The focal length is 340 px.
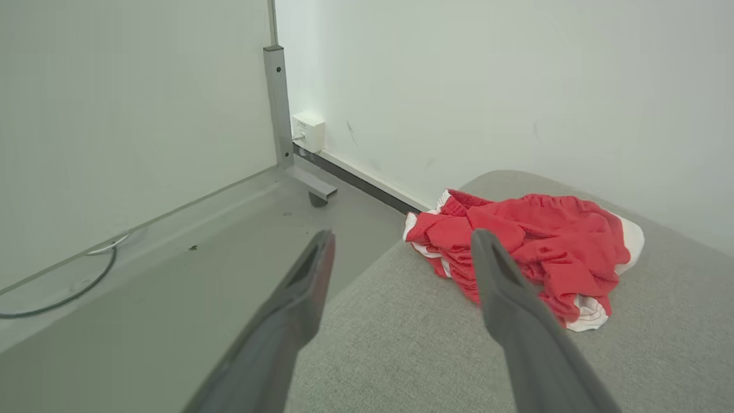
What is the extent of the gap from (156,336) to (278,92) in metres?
0.560

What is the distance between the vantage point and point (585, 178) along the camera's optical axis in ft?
1.930

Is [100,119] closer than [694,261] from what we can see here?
No

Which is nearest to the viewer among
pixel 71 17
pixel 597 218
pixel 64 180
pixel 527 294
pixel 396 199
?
pixel 527 294

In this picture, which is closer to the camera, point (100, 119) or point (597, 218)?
point (597, 218)

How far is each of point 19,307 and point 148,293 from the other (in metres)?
0.215

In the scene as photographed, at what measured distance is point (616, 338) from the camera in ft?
0.862

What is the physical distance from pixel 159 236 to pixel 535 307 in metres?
0.895

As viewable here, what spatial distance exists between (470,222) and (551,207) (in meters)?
0.100

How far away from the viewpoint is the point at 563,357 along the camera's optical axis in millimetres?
61

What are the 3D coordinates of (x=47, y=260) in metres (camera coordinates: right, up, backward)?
(-0.575, -0.098, -0.630)

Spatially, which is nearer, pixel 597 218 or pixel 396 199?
pixel 597 218

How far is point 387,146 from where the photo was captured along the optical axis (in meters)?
0.857

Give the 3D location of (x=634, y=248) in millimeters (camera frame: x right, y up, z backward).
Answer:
(259, -40, -302)

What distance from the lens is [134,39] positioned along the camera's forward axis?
0.599 m

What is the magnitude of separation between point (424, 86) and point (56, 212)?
0.715m

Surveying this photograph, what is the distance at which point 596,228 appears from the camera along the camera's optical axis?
0.311 m

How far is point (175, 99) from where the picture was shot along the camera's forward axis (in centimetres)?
68.4

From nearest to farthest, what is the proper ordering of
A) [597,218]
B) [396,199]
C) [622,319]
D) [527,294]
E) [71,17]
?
[527,294] < [622,319] < [597,218] < [71,17] < [396,199]

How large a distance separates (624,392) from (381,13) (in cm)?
75.2

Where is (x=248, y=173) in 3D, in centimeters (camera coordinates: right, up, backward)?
(-29.0, 8.1, -87.7)

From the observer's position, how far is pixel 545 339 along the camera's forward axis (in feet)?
0.214

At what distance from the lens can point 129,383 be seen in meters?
0.521
